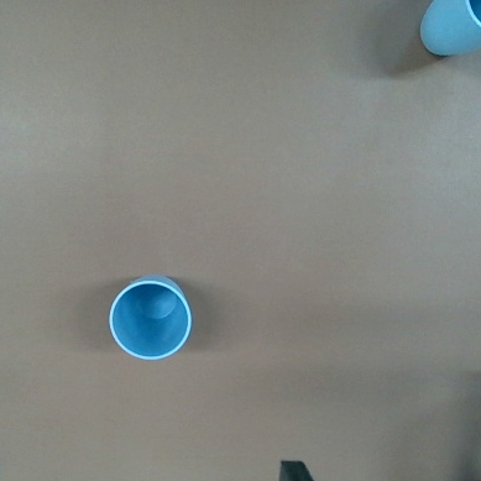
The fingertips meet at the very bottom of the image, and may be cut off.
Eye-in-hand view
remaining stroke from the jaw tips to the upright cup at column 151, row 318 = 0.403 m
